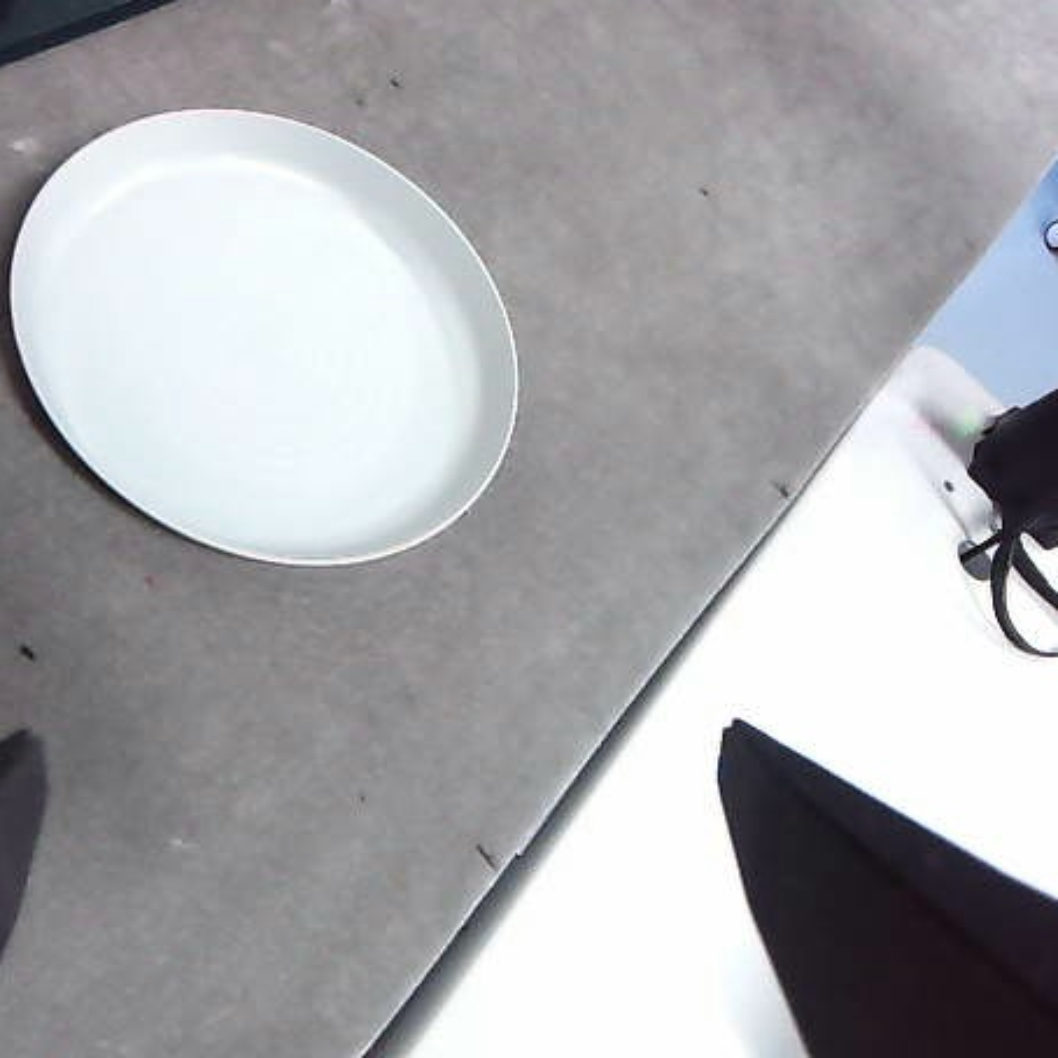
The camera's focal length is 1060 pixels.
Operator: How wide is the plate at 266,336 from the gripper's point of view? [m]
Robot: Roughly 0.187 m
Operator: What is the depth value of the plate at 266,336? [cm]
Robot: Roughly 39.2 cm
